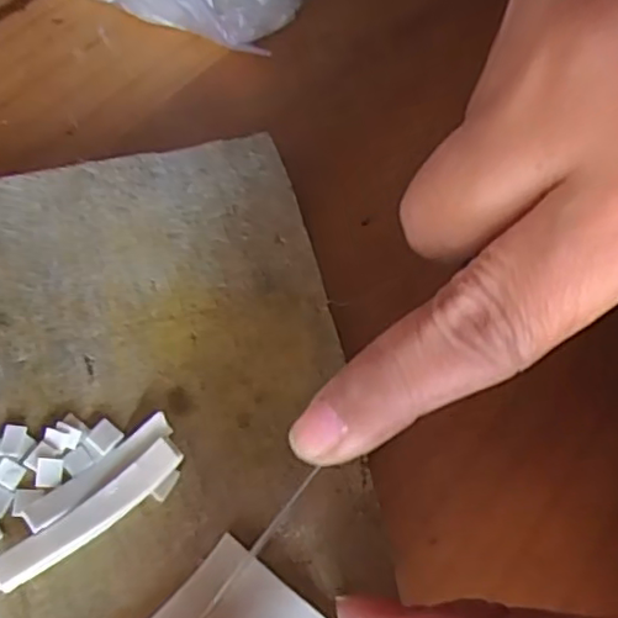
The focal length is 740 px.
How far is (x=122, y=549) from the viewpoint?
159mm

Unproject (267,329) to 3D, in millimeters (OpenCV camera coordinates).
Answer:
(-11, 5, 189)

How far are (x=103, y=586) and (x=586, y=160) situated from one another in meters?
0.13

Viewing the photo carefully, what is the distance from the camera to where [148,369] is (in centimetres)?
18.1

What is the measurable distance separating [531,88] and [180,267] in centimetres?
10.2

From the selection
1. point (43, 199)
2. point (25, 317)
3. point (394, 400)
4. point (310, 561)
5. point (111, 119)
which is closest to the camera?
point (394, 400)

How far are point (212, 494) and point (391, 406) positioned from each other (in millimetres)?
52

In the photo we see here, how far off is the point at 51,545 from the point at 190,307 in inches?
2.69

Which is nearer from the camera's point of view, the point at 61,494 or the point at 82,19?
the point at 61,494

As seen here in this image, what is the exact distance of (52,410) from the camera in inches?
6.80

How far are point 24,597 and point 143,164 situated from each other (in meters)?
0.12

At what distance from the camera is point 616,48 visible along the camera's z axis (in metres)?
0.12

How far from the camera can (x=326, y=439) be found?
145 mm

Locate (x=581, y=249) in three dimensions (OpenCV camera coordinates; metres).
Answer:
(0.044, -0.009, 0.125)

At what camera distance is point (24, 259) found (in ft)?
0.63

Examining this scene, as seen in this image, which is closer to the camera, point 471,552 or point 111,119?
point 471,552

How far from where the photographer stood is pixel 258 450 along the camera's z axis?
0.17 meters

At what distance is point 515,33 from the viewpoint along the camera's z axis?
0.14m

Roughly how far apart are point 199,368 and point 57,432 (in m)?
0.04

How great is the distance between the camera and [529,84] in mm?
128

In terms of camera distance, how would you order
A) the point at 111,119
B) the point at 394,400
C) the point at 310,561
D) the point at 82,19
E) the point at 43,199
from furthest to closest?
the point at 82,19
the point at 111,119
the point at 43,199
the point at 310,561
the point at 394,400

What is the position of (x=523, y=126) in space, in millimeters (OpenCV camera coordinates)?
(36, -31, 130)

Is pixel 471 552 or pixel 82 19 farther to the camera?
pixel 82 19
